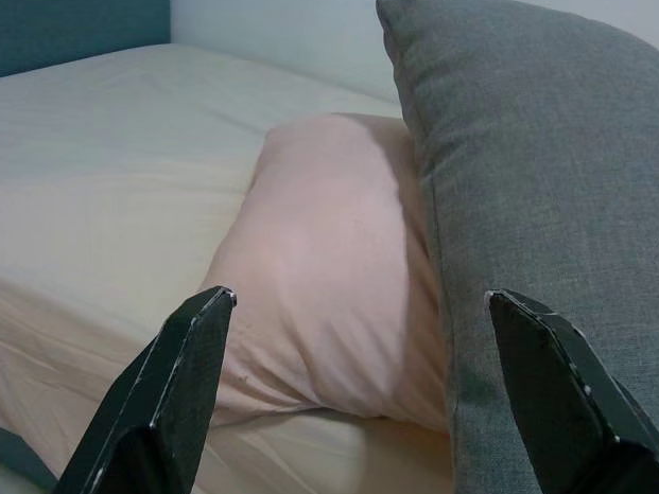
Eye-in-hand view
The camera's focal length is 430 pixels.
Query: What is the distance between point (305, 472) and point (636, 261), measured point to point? Use centimetres. Return JSON.
Result: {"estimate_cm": 25}
Query: What's the 3D distance point (593, 429) to the grey pillow near (544, 151)? Use centimetres. Return JSON.
Result: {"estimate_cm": 19}
Query: Tell me if the pink pillow near (331, 299) is farther away than the grey pillow near (544, 151). Return JSON.
Result: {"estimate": true}
Query: Measure how far the pink pillow near (331, 299) and point (156, 272) are from each other. Use centimetres. Return JSON.
Result: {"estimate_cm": 21}
Query: How far back from the lens is point (593, 429)? Use centimetres. Return JSON.
Result: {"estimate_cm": 7}
